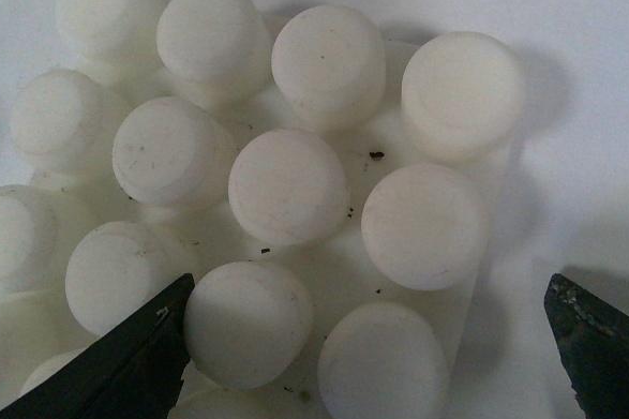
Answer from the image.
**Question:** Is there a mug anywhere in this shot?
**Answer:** No, no mug in view.

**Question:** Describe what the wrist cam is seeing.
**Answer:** A close-up of an off-white piece covered in rows of rounded studs with a few dark specks on it, on a white surface, with a dark gripper finger at each side.

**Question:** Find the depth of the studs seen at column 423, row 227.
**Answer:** 8.6 cm, roughly.

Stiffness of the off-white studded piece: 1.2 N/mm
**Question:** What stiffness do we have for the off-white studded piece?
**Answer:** 1.2 N/mm

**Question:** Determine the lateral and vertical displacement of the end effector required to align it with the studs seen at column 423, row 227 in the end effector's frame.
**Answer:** 1.2 cm right and 2.0 cm up in the gripper frame.

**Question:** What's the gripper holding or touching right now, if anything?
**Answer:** Not clearly holding anything; the left finger is at or over the off-white studs.

